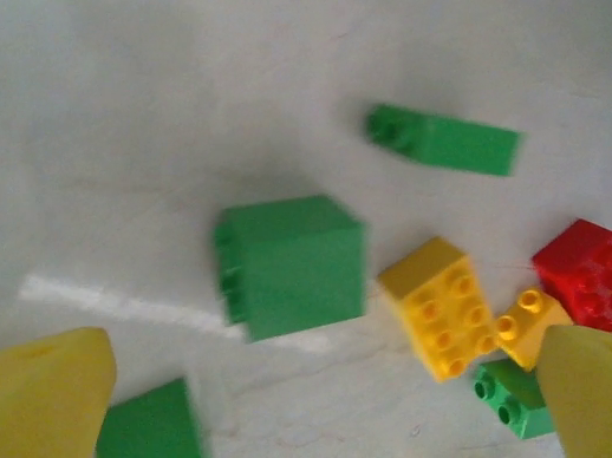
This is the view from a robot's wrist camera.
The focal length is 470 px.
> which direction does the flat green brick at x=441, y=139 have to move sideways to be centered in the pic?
Left
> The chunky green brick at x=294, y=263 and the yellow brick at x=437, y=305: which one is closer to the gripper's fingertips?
The chunky green brick
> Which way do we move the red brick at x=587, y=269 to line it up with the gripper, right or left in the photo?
Left
